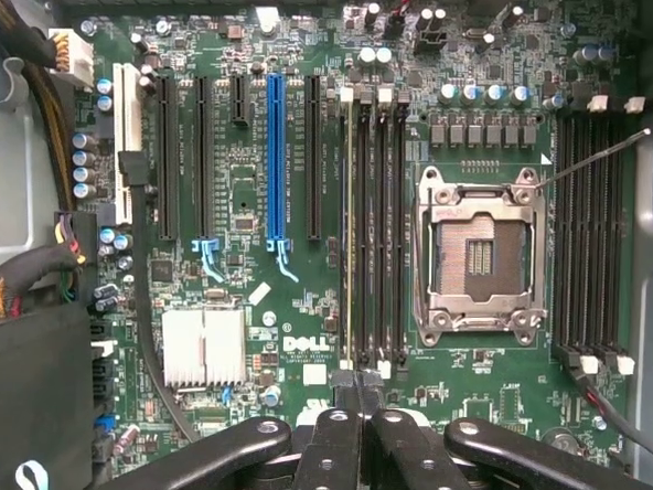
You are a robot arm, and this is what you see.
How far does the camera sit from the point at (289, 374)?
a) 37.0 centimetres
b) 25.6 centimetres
b) 25.6 centimetres
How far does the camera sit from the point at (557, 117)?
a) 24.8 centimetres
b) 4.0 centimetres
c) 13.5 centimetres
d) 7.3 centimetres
a) 24.8 centimetres
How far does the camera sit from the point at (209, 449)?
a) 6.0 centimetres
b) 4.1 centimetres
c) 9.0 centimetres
c) 9.0 centimetres
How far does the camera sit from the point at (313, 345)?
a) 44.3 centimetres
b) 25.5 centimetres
b) 25.5 centimetres
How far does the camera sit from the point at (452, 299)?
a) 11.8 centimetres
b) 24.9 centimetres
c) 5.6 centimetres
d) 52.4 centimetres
b) 24.9 centimetres
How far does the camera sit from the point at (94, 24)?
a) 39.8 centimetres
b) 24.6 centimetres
b) 24.6 centimetres
